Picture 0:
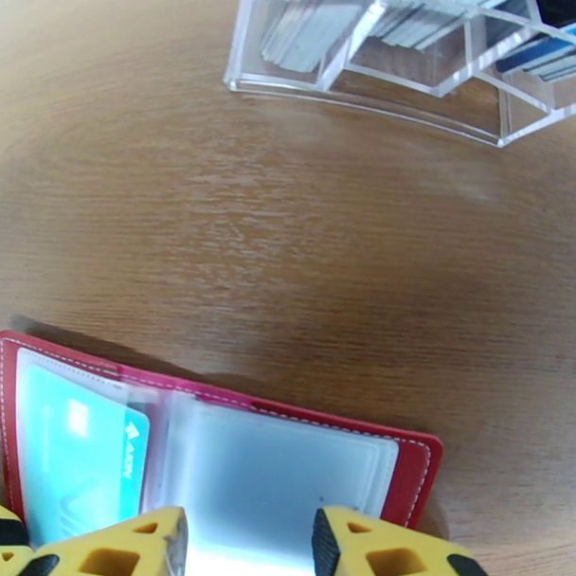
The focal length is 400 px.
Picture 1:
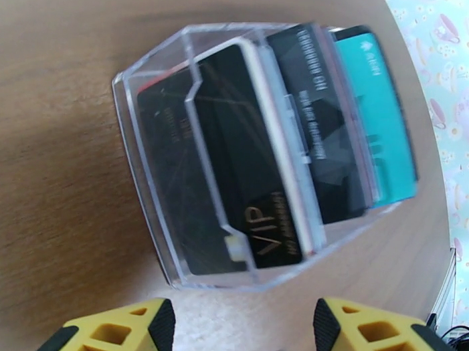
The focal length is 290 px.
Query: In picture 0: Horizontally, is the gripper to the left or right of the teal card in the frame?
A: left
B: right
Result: B: right
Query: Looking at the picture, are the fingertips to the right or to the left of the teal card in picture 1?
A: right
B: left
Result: B: left
